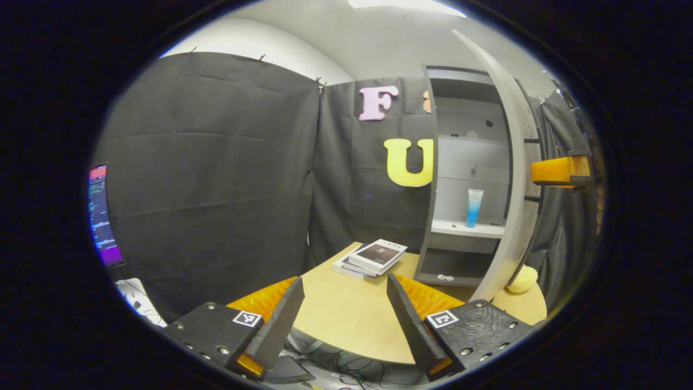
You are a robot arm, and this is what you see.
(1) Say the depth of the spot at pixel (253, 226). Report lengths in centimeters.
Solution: Approx. 89.1 cm.
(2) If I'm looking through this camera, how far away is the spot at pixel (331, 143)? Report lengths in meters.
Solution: Approx. 1.150 m.
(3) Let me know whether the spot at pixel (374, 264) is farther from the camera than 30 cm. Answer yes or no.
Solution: Yes.
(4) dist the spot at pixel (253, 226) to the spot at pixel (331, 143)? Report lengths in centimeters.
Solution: Approx. 79.6 cm.
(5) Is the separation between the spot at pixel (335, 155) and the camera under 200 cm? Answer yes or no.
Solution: Yes.
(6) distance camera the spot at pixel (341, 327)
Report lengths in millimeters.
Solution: Approx. 407 mm.
